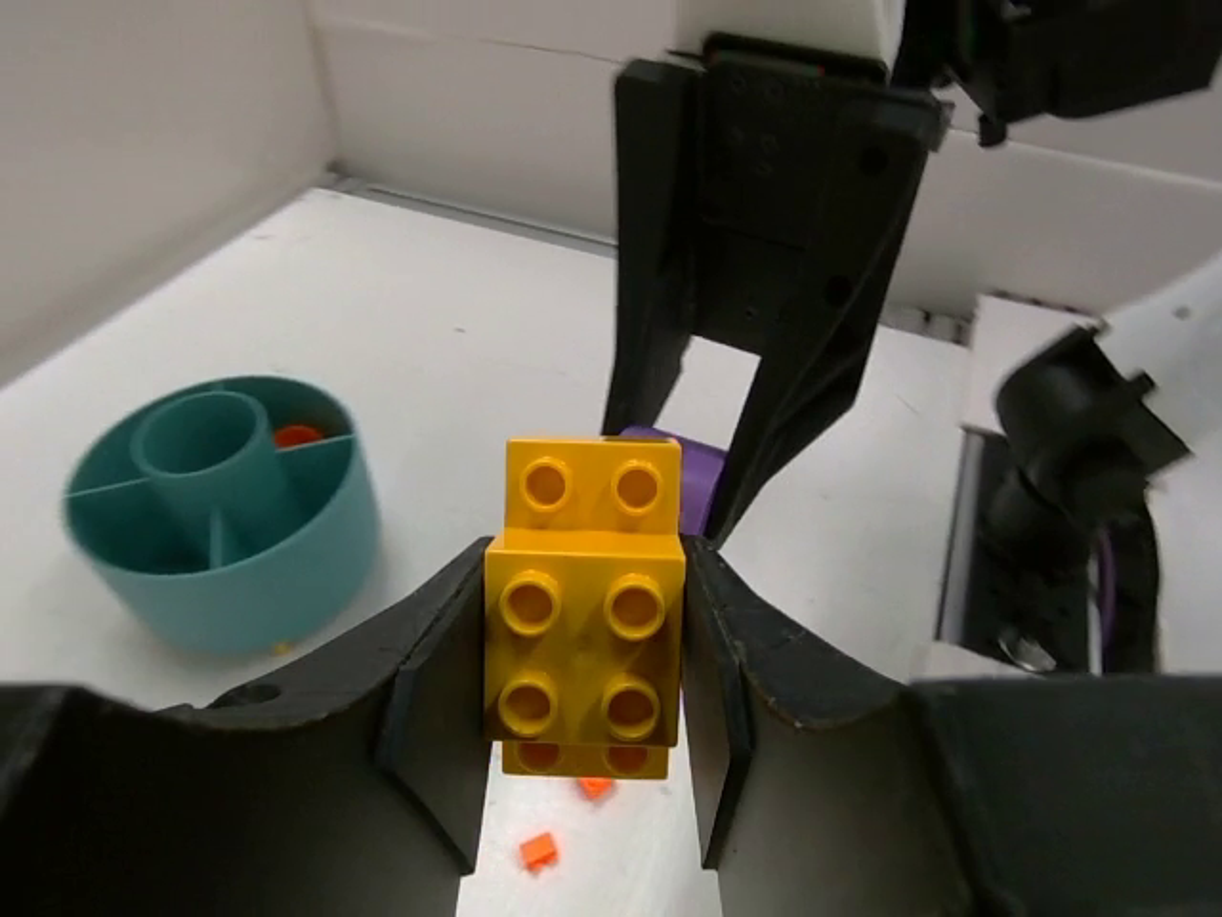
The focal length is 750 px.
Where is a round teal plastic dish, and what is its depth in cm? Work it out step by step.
Position in the image: (235, 539)
Edge pixels: (182, 390), (268, 649)
Size in the image = √((268 - 182)² + (649 - 390)²) = 273 px
Actual size ≈ 14.7 cm
Depth = focal length · actual size / size in the image = 750 · 14.7 / 273 = 40.4 cm
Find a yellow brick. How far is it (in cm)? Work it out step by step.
Position in the image: (527, 759)
Edge pixels: (502, 757), (666, 763)
Size in the image = √((666 - 502)² + (763 - 757)²) = 164 px
Actual size ≈ 2.9 cm
Depth = focal length · actual size / size in the image = 750 · 2.9 / 164 = 13.3 cm
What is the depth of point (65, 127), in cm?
59.5
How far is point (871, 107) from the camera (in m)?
0.18
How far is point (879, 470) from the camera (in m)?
0.54
